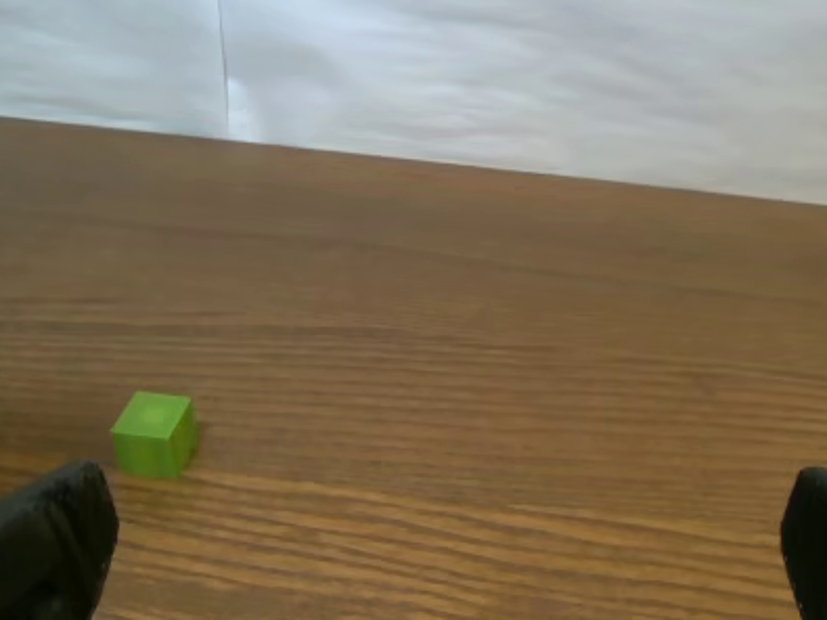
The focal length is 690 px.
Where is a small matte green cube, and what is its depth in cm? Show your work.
Position in the image: (158, 422)
Edge pixels: (153, 394), (153, 476)
Size in pixels = 476 - 394 = 82 px
Actual size ~ 3.6 cm
Distance from the camera = focal length * actual size / size in pixels = 690 * 3.6 / 82 = 30.3 cm
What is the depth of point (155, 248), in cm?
46.4
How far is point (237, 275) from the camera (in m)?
0.446
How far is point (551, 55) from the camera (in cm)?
56.7
